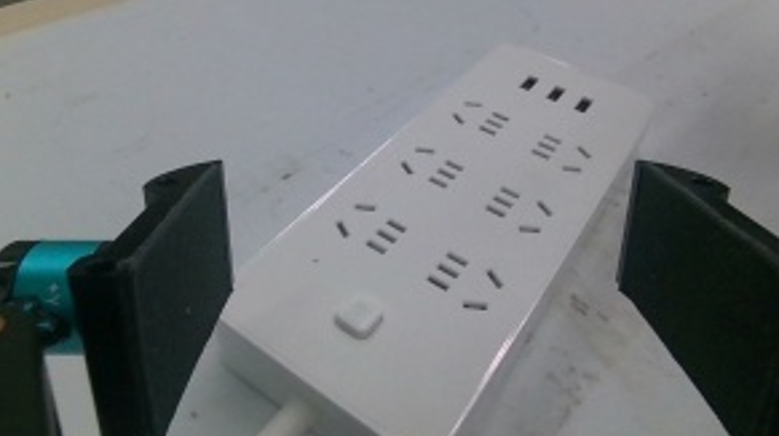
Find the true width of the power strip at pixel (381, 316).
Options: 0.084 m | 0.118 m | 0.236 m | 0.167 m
0.084 m
